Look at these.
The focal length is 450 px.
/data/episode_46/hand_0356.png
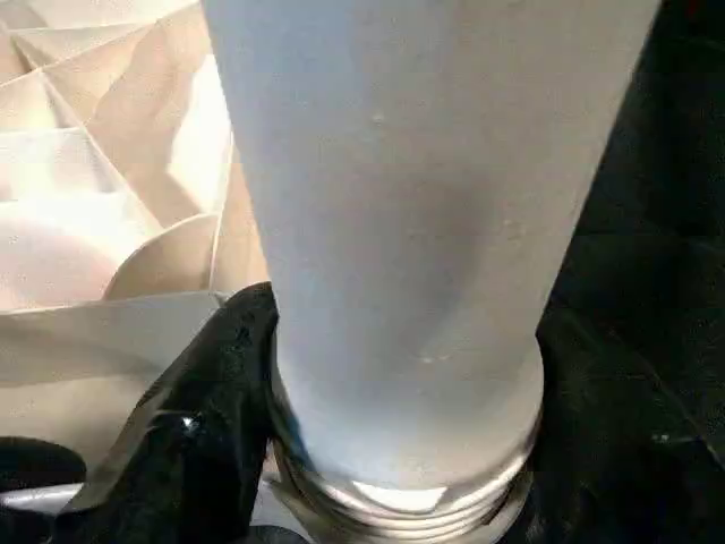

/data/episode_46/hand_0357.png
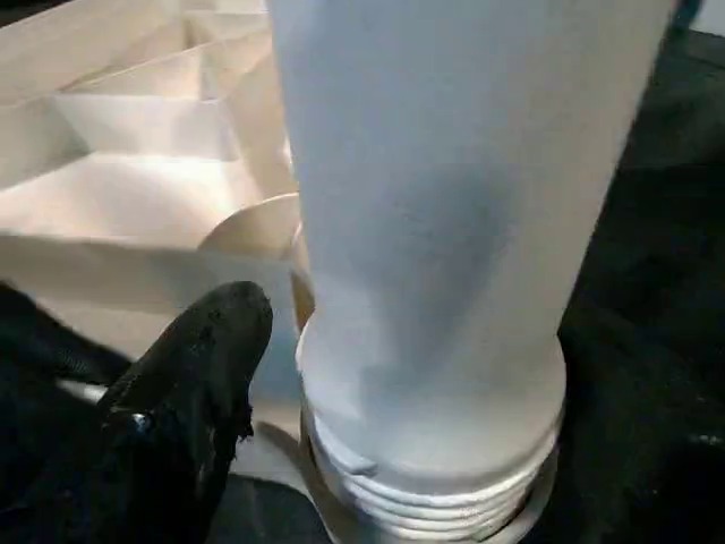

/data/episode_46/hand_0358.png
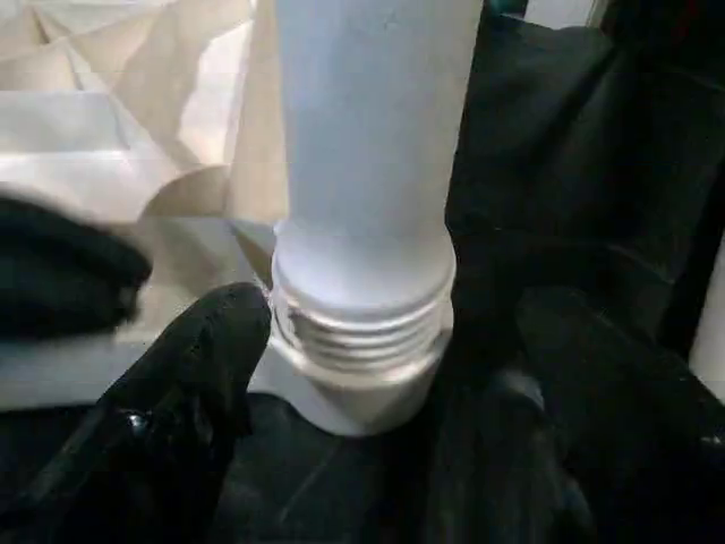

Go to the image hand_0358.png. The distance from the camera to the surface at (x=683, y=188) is 0.227 m.
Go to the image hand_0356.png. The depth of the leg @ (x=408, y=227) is 0.048 m.
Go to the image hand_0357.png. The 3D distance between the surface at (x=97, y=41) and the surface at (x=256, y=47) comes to 0.151 m.
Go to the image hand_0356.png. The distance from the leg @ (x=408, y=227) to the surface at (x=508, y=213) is 0.011 m.
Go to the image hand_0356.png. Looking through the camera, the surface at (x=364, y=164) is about 0.045 m away.
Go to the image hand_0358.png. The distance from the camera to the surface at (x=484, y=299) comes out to 0.170 m.
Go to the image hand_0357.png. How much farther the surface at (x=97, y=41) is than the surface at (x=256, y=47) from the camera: 0.047 m.
